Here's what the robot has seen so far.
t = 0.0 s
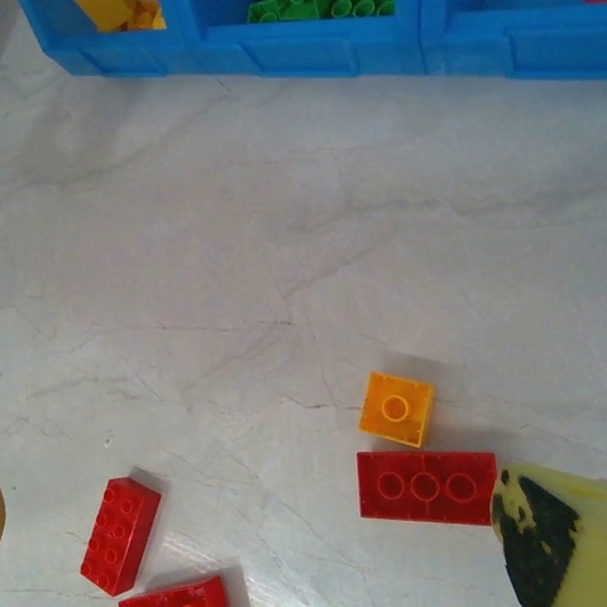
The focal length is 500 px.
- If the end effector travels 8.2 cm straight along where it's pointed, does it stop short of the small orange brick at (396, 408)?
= yes
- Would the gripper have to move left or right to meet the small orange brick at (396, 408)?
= right
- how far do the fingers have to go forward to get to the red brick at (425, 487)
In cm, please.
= 10.8
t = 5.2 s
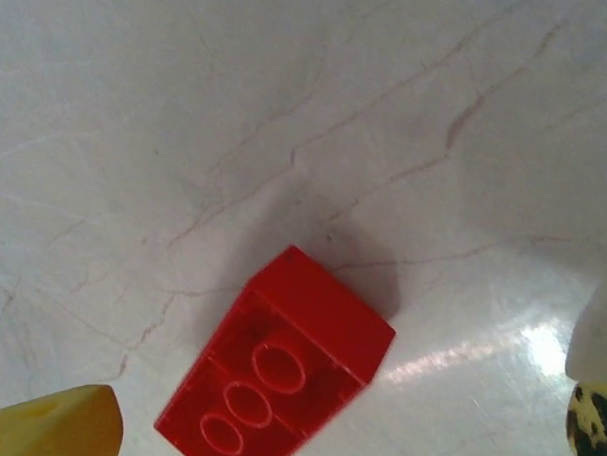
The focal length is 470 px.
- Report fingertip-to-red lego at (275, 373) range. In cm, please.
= 1.9
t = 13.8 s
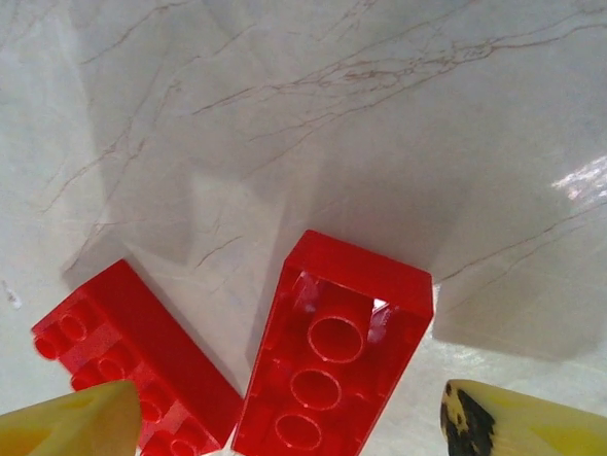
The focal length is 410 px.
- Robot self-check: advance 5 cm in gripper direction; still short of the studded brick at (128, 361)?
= no
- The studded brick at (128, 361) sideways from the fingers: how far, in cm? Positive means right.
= -4.6
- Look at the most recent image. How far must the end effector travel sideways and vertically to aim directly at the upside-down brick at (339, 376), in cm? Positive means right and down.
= +1.2, -0.5
